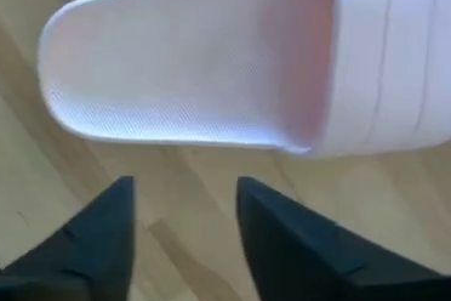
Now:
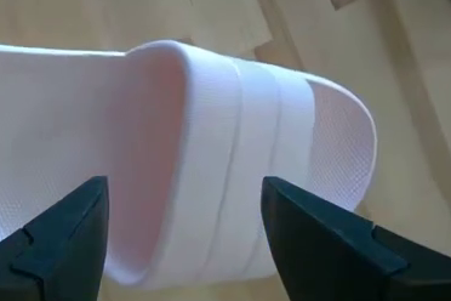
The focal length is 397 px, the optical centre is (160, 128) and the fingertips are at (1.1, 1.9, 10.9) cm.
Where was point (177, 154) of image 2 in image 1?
[333, 36]
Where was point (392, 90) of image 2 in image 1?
out of view
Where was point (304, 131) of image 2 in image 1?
out of view
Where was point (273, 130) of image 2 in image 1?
out of view
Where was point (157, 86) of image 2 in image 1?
out of view
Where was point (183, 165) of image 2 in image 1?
[339, 44]
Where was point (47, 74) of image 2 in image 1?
out of view
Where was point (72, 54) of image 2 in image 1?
out of view
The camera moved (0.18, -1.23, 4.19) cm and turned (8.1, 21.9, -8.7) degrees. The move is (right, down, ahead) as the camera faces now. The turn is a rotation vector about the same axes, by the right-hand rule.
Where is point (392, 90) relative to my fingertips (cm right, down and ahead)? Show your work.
Match in image 1: out of view, so can't triangulate
Estimated depth ≈ 23.3 cm
Right of the camera ≈ 13.8 cm
Down from the camera ≈ -2.3 cm
Offset = (right, down, depth) − fingertips = (13.8, -2.3, 23.3) − (1.1, 1.9, 10.9) = (12.7, -4.2, 12.4) cm
Between the fingers? no
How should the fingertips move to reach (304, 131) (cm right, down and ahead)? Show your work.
Match in image 1: out of view, so can't triangulate
Estimated depth ≈ 16.0 cm
Right of the camera = (x − centre x) × depth ÷ focal length = (304 − 160) × 16.0 ÷ 397 = 5.8 cm
Down from the camera = (y − centre y) × depth ÷ focal length = (131 − 128) × 16.0 ÷ 397 = 0.1 cm
Offset = (right, down, depth) − fingertips = (5.8, 0.1, 16.0) − (1.1, 1.9, 10.9) = (4.7, -1.8, 5.1) cm
Between the fingers? no
